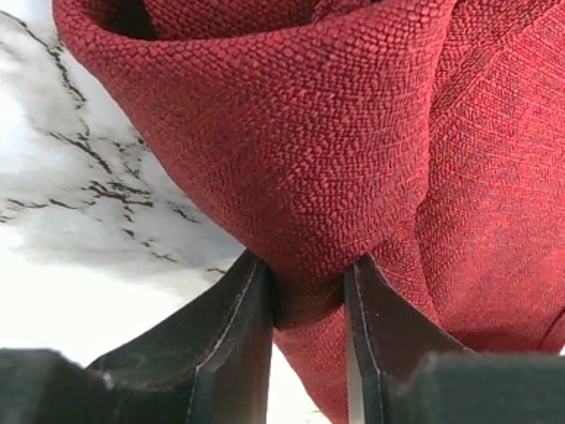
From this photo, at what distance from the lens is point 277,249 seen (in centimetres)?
11.7

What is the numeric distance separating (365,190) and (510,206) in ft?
0.293

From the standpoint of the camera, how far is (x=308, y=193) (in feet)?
0.343

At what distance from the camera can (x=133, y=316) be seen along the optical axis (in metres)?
0.155

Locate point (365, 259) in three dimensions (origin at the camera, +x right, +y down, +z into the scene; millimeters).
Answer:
(18, 10, 124)

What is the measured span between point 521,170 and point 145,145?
0.358ft

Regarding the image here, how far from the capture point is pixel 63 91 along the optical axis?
10.4cm

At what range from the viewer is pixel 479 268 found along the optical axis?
19.8cm

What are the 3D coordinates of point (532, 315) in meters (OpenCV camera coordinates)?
(0.114, 0.047, 0.255)

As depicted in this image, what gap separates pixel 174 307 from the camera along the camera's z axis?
0.159 m

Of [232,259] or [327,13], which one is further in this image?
[232,259]

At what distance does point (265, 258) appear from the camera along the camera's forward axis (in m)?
0.122

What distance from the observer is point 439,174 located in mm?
147

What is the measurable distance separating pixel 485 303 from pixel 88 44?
187mm

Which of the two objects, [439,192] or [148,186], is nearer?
[148,186]

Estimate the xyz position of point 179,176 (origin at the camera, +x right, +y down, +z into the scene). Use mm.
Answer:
(-20, -7, 112)

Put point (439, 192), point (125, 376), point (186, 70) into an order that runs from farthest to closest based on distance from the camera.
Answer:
point (439, 192) → point (186, 70) → point (125, 376)

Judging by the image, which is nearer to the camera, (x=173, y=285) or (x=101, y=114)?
(x=101, y=114)

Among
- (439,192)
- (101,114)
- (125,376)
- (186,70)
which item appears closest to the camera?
(125,376)

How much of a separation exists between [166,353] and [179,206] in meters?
0.057

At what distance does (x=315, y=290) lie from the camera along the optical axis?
107 mm

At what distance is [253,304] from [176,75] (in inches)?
1.65

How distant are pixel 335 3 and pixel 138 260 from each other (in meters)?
0.079
